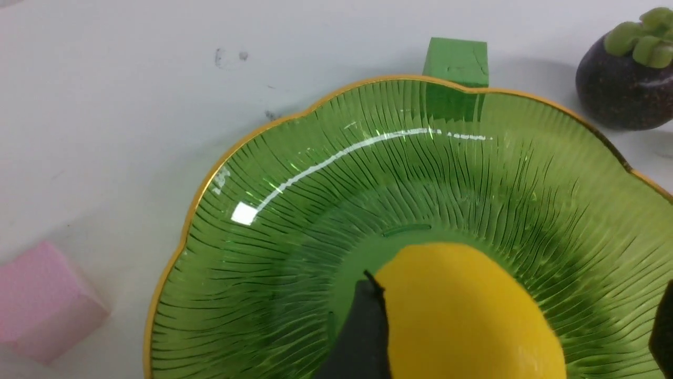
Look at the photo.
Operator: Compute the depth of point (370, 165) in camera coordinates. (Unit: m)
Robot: 0.24m
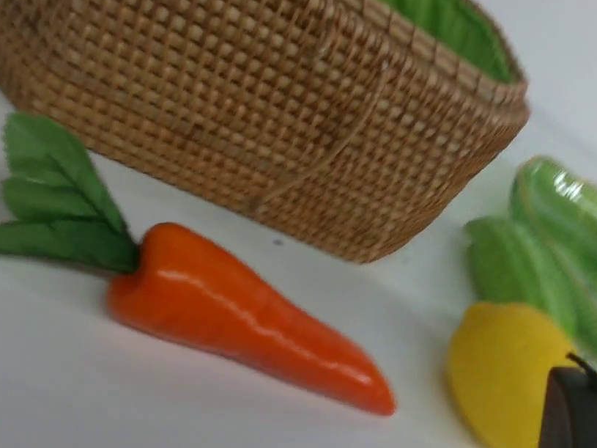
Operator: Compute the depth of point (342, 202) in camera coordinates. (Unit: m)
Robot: 0.33m
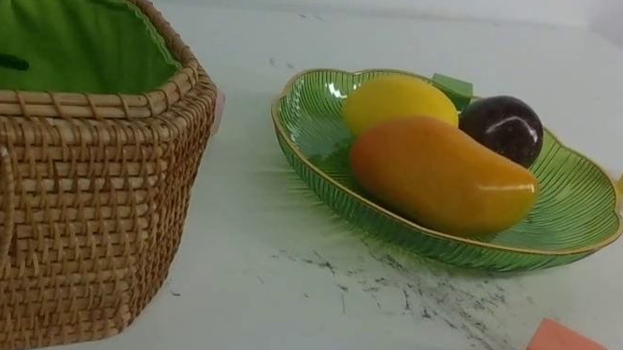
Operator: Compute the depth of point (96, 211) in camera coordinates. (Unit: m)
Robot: 0.34m
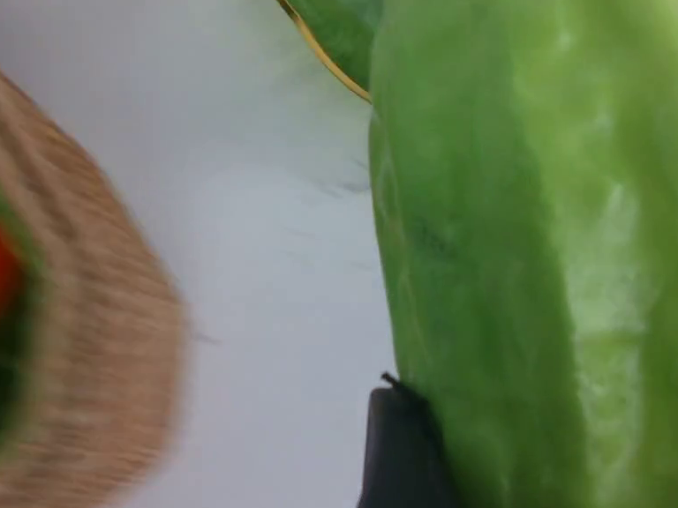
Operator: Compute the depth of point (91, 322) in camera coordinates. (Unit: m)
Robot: 0.24m
